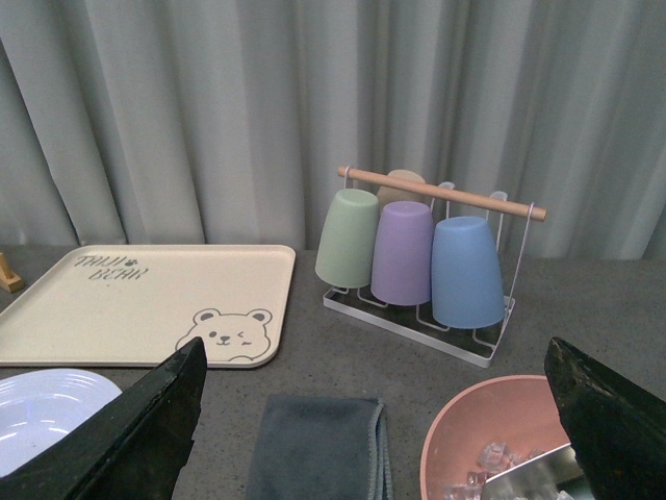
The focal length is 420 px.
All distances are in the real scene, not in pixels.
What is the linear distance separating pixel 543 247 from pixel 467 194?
12.21 inches

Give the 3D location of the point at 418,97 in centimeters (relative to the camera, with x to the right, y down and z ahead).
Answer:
(12.5, -23.2, 60.7)

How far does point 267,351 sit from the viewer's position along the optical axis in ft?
1.62

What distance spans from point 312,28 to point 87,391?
1.729 ft

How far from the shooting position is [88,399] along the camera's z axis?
0.41m

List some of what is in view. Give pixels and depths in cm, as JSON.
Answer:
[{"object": "pink bowl", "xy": [489, 427], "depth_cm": 34.1}]

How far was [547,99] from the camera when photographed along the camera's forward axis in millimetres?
618

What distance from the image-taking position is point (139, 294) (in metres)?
0.61

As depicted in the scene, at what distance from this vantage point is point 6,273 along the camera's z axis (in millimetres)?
624

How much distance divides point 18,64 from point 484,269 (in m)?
0.66

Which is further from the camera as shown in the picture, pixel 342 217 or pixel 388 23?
pixel 388 23

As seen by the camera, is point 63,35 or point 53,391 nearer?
point 53,391

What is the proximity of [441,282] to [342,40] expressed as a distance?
358mm

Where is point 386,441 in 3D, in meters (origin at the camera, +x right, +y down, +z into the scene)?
(0.049, 0.172, 0.382)

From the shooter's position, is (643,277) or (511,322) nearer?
(511,322)

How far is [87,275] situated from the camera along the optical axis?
2.133 ft

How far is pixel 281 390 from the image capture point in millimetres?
451

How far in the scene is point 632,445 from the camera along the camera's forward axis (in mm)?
74
